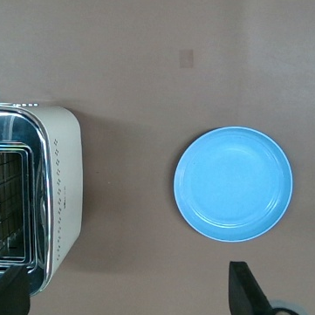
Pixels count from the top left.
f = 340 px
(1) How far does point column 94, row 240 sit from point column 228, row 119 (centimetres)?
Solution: about 31.8 centimetres
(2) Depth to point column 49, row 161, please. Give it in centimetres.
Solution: about 41.1 centimetres
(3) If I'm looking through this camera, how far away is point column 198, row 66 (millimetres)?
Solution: about 562 millimetres
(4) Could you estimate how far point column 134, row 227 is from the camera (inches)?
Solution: about 24.0 inches
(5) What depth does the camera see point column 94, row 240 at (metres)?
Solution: about 0.613 metres
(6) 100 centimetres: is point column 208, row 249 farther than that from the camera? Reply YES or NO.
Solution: NO
